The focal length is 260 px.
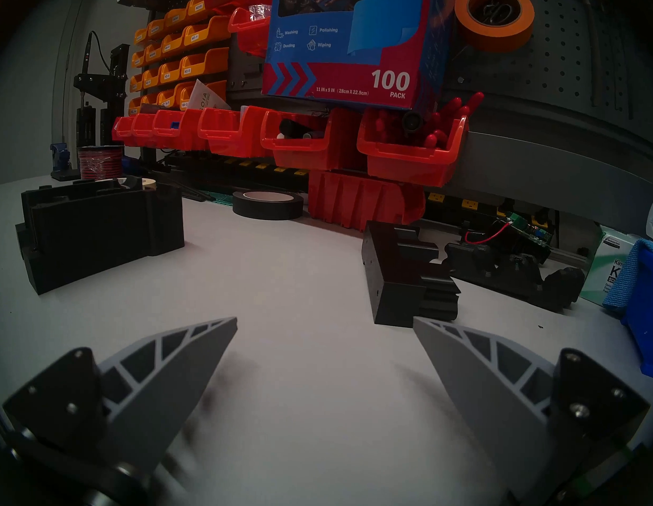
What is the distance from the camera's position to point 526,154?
0.311 m

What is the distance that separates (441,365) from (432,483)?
4.3cm

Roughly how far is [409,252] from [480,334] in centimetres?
13.9

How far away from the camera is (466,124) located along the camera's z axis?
254 millimetres

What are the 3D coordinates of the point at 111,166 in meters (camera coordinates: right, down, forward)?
(-0.426, -0.171, 0.444)

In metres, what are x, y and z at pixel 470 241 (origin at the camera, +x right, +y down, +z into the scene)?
(0.184, -0.015, 0.318)

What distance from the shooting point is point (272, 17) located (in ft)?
0.828

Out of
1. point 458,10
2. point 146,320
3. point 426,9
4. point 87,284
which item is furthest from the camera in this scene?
point 458,10

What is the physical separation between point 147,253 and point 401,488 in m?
0.244

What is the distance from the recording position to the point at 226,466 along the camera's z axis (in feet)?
0.250

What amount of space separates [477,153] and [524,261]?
0.195m

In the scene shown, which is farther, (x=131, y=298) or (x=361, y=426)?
(x=131, y=298)

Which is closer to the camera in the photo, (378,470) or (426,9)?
(378,470)

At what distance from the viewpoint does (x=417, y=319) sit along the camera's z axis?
0.106 meters

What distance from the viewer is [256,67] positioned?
0.513 meters

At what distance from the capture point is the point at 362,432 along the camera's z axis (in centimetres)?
9.5

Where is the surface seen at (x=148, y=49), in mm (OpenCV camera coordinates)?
(-497, -565, 573)

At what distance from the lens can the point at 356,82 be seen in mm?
240

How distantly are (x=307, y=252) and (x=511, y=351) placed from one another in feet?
0.709

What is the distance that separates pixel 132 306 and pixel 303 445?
0.442 feet

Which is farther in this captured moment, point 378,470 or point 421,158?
point 421,158

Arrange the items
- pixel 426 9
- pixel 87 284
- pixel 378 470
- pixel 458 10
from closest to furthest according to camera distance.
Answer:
pixel 378 470
pixel 87 284
pixel 426 9
pixel 458 10

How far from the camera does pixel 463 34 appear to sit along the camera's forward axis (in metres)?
0.294
